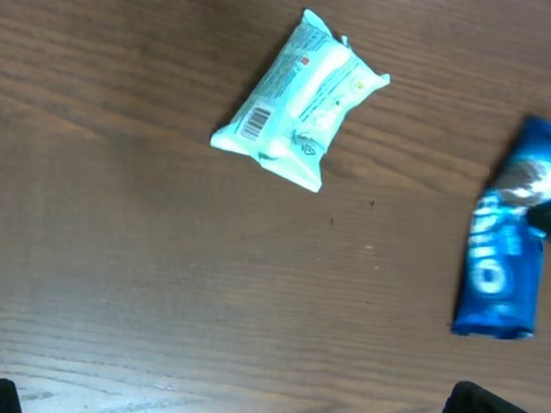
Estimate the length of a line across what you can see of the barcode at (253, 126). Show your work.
Physical size ~ 2.2 cm
Edges: (248, 137), (263, 108)
Size in the image = sqrt((263 - 248)**2 + (137 - 108)**2) = 33 px
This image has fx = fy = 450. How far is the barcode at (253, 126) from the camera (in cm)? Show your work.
Distance from the camera = focal length * physical size / size in the image = 450 * 2.2 / 33 = 30.0 cm
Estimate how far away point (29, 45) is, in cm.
30.9
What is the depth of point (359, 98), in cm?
32.7
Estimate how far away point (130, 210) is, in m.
0.323
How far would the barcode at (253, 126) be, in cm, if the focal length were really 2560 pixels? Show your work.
Distance from the camera = focal length * physical size / size in the image = 2560 * 2.2 / 33 = 170.7 cm
